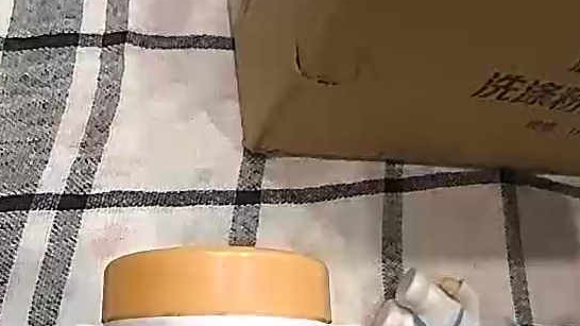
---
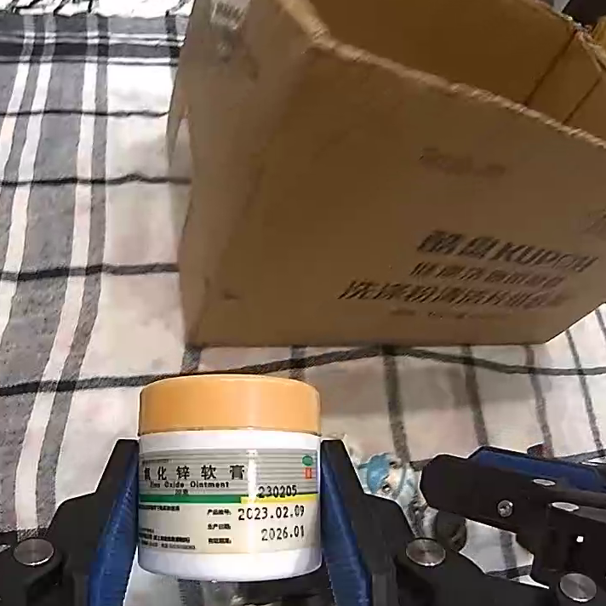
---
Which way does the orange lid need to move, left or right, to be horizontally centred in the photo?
right
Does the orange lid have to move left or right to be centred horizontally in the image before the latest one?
right
